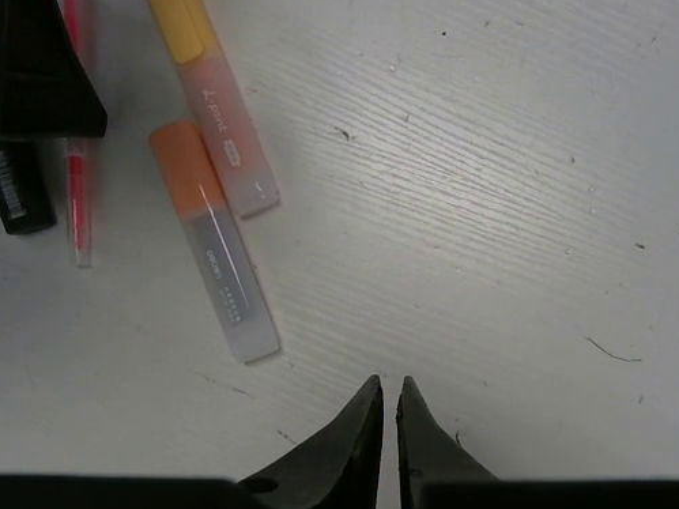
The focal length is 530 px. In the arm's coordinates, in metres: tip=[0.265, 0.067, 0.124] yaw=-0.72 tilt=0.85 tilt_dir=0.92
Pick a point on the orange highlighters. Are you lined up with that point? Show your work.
Orange highlighters: pixel (215, 267)
Where the gripper would land if it went straight down: (416, 353)
Offset right in the image ~ -0.095 m
Offset up in the image ~ 0.040 m
Image right, in the arm's axes = (cos(yaw), sin(yaw)) = (cos(-0.72), sin(-0.72)) = (0.752, -0.659)
Image up, in the arm's axes = (-sin(yaw), cos(yaw)) = (0.659, 0.752)
Move = offset right * image right + offset up * image up = -0.095 * (0.752, -0.659) + 0.040 * (0.659, 0.752) = (-0.045, 0.093) m
New position = tip + move = (0.265, 0.067) + (-0.045, 0.093) = (0.220, 0.160) m
Length of the move = sqrt((-0.045)**2 + 0.093**2) = 0.103 m
Lined up (within 0.02 m)? 0.103 >= 0.02, so no
